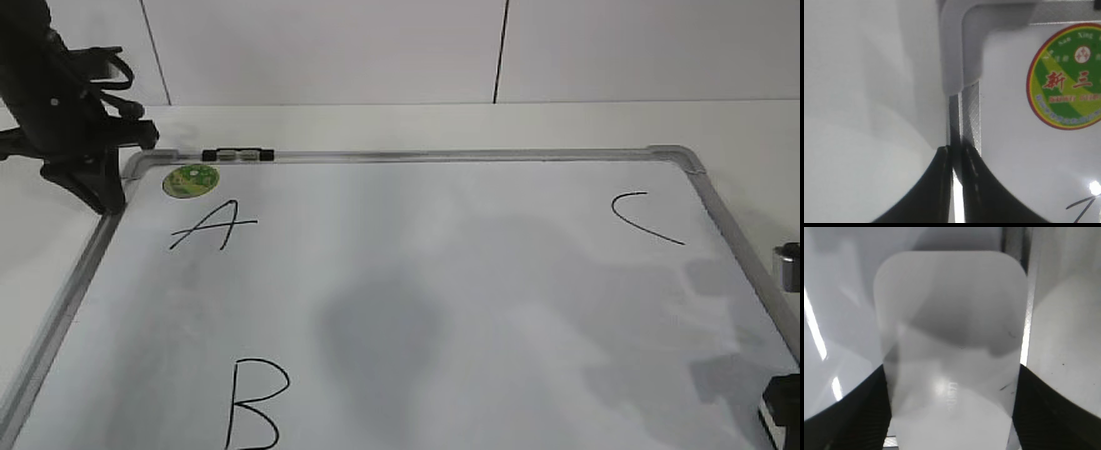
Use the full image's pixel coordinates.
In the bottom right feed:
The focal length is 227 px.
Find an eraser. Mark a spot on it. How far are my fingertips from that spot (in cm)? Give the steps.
Where the fingertips would meet: at (951, 377), depth ≈ 12.1 cm
Eraser: at (950, 347), depth ≈ 9.9 cm
Forward = object depth - fingertip depth = 9.9 - 12.1 = -2.2 cm
Right of the fingertips ≈ 0.0 cm
Down from the fingertips ≈ -1.8 cm
Total distance = √(forward² + right² + down²) = √((-2.2)² + 0.0² + (-1.8)²) = 2.8 cm
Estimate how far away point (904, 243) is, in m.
0.113
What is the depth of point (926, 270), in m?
0.091
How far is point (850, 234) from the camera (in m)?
0.113
